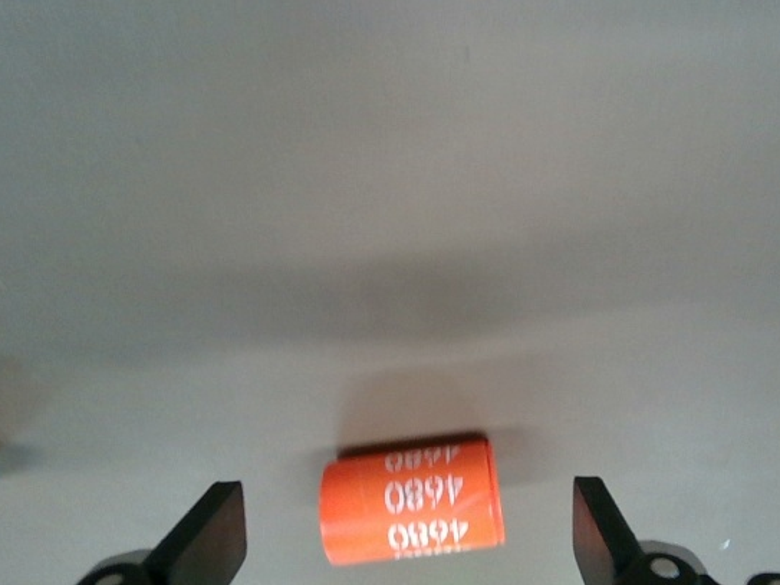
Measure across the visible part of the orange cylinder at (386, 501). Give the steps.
Physical size: about 7.9 cm
Endpoints: (319, 510), (497, 488)
Apparent size = sqrt((497 - 319)^2 + (510 - 488)^2) = 179 px
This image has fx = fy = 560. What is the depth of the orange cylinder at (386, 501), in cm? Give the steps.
Distance from the camera = focal length * physical size / apparent size = 560 * 7.9 / 179 = 24.7 cm
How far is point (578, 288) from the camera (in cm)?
22.4
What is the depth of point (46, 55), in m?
0.163
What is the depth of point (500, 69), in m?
0.174
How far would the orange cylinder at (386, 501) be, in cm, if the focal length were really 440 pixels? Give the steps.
Distance from the camera = focal length * physical size / apparent size = 440 * 7.9 / 179 = 19.4 cm
